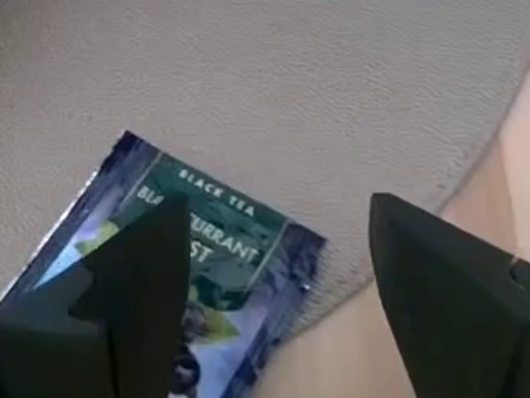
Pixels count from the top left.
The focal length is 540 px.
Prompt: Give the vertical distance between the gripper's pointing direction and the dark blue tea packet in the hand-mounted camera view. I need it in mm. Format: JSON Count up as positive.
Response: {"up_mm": -18}

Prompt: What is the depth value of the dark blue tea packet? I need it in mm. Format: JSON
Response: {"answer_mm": 132}

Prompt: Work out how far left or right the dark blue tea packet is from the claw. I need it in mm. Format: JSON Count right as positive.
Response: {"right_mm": -5}

